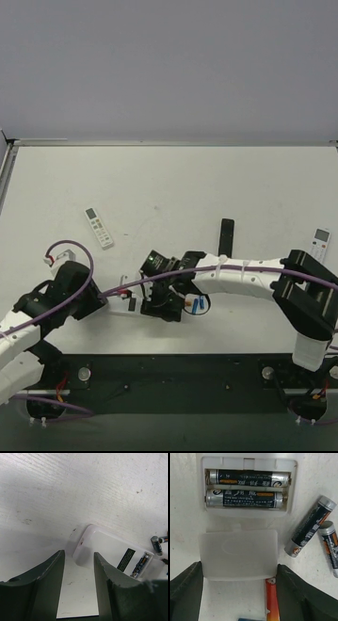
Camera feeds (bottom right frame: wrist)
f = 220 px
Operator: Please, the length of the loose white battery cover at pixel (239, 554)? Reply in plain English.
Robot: Somewhere around 54 millimeters.
